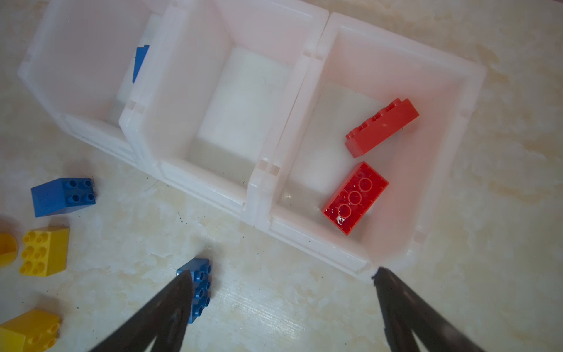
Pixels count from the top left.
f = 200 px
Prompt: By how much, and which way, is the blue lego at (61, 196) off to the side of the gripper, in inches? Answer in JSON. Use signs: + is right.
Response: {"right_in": -9.5}

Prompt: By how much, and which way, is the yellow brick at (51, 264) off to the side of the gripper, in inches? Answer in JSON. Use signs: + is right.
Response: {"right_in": -10.7}

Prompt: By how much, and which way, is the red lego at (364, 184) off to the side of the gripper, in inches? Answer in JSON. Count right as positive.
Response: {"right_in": 3.3}

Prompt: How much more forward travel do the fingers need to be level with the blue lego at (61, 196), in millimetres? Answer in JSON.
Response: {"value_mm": 121}

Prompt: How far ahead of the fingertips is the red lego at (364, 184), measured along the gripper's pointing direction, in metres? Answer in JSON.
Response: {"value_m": 0.107}

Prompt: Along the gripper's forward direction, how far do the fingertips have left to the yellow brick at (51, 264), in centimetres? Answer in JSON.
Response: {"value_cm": 10.0}

